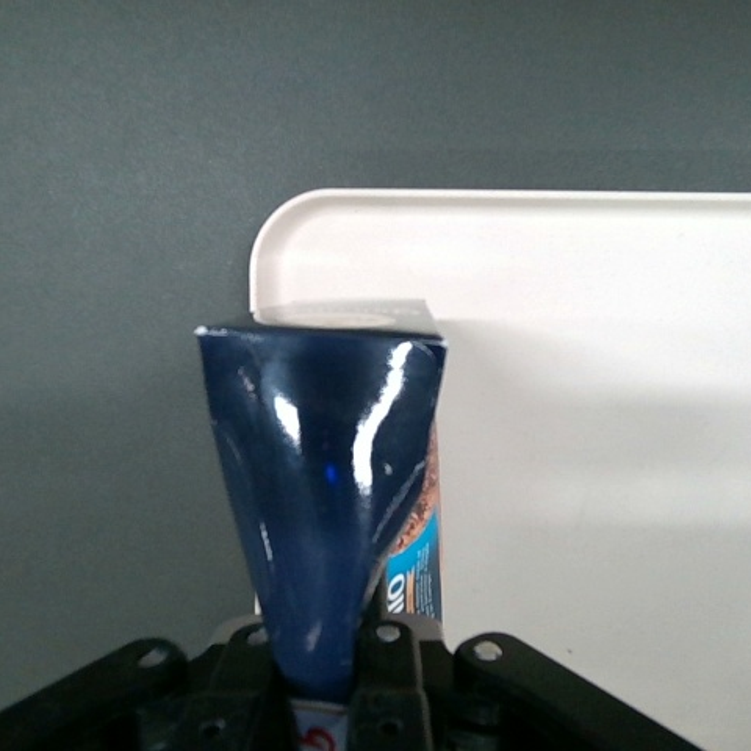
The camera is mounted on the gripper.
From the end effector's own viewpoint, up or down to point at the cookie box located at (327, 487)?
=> Up
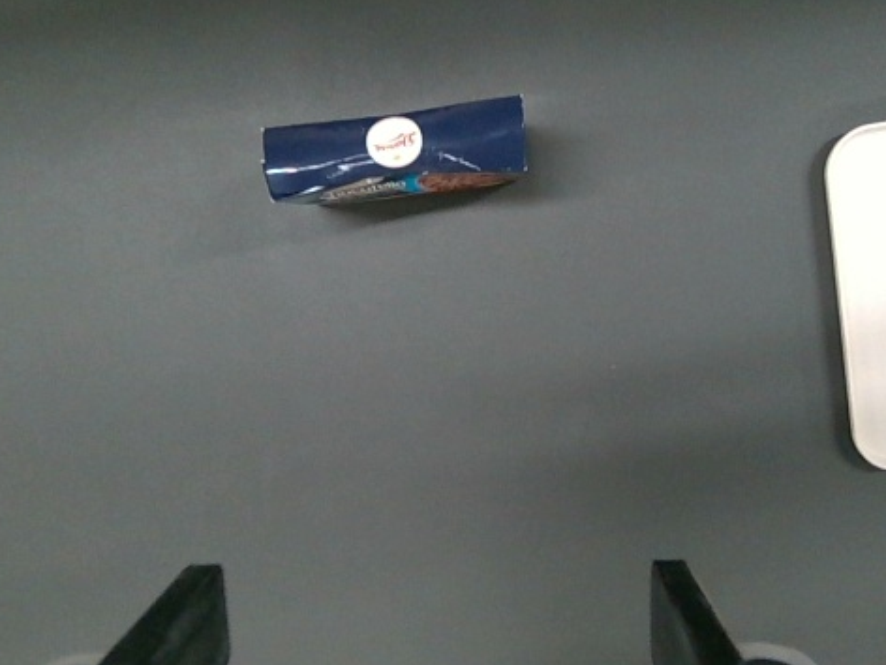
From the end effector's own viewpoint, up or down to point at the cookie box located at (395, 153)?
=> Up
